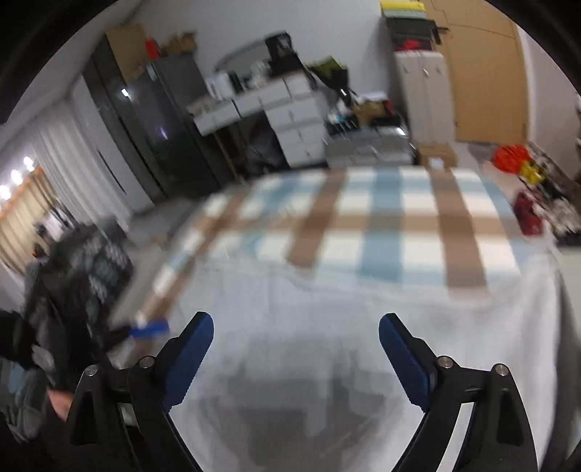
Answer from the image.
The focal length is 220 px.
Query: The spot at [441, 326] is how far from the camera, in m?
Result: 0.179
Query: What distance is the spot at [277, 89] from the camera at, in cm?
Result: 105.5
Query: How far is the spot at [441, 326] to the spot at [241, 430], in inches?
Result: 8.7
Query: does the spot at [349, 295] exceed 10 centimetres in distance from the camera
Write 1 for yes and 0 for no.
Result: 1
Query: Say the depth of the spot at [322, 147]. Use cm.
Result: 128.1
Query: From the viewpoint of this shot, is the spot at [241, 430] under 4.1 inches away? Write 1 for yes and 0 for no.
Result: 0
